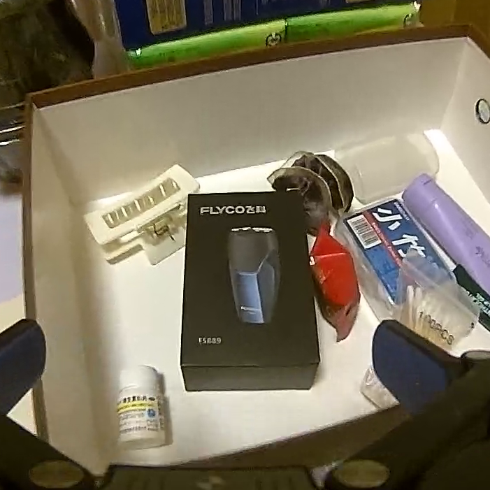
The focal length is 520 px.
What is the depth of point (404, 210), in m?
0.355
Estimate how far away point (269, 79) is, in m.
0.357
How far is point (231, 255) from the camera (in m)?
0.320
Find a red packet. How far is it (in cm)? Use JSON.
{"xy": [334, 272], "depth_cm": 31.5}
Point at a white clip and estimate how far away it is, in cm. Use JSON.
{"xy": [148, 219], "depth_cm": 35.8}
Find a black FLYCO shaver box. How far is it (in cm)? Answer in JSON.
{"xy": [249, 314], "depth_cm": 29.5}
